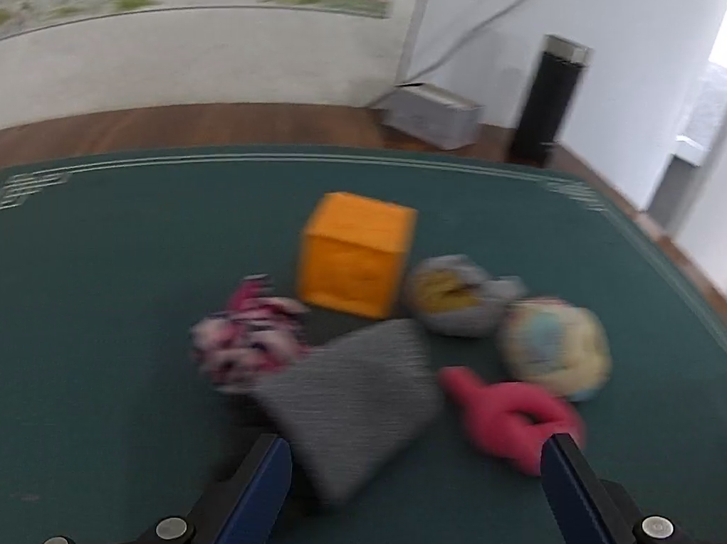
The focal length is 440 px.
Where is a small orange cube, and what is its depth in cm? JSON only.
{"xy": [355, 239], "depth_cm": 24.1}
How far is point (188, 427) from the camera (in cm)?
18.9
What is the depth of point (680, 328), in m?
0.363
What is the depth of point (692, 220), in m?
0.874
